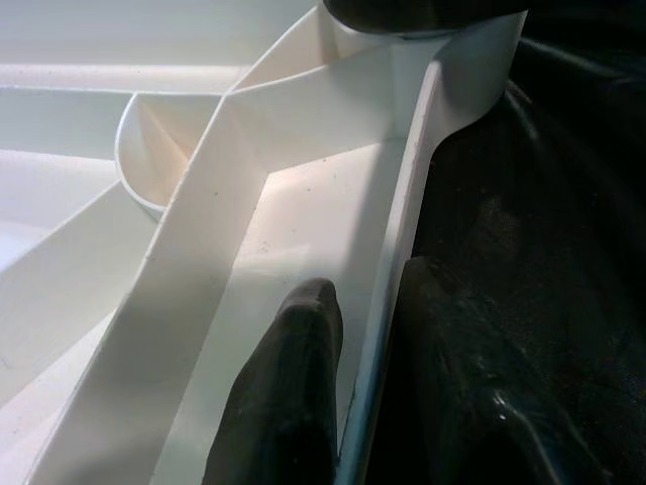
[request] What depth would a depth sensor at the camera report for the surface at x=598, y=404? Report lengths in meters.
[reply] About 0.085 m.
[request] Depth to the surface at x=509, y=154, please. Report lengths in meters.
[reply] About 0.126 m.
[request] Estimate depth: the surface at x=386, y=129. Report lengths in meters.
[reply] About 0.140 m.
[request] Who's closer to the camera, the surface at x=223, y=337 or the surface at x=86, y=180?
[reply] The surface at x=223, y=337.
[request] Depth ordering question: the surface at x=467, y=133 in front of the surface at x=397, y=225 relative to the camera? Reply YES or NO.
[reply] NO.
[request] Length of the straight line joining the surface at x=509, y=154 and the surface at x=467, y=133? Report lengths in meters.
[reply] About 0.016 m.
